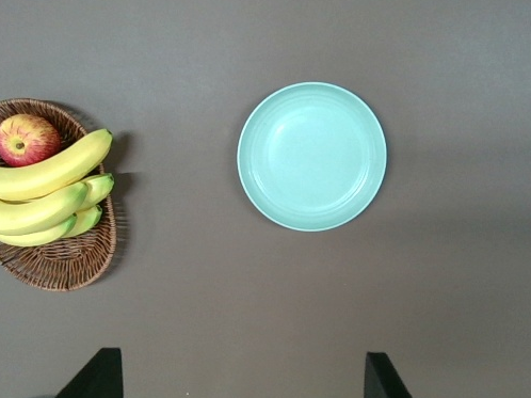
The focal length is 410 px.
Width of the pale mint plate please. -> About 20.0 centimetres
What distance is there between the pale mint plate near [310, 155] and the brown wicker basket near [52, 271]? -> About 42.9 centimetres
From where this photo was taken, how far away is the pale mint plate? -> About 57.1 centimetres
